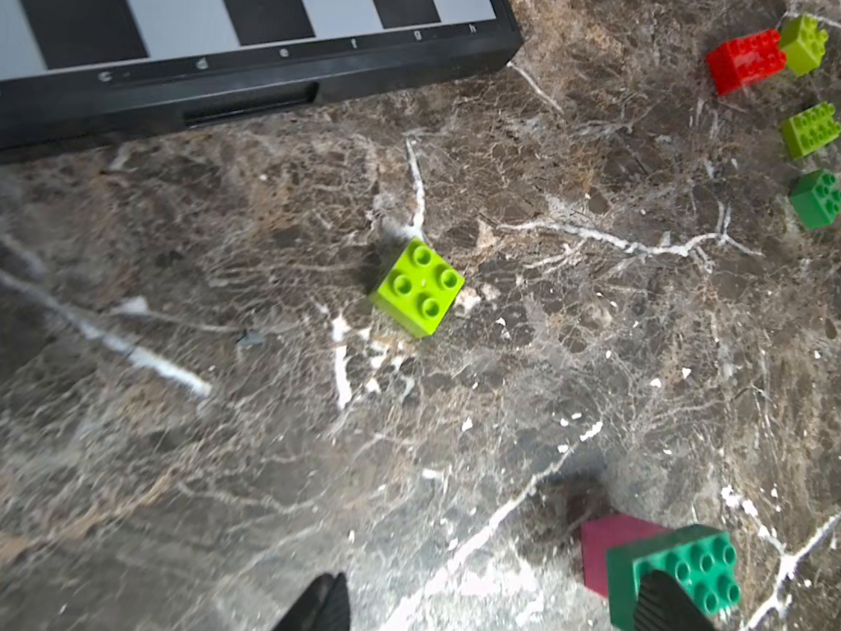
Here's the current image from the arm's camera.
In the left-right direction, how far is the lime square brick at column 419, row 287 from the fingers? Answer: It's 30 millimetres left.
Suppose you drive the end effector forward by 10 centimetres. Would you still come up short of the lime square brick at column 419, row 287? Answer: yes
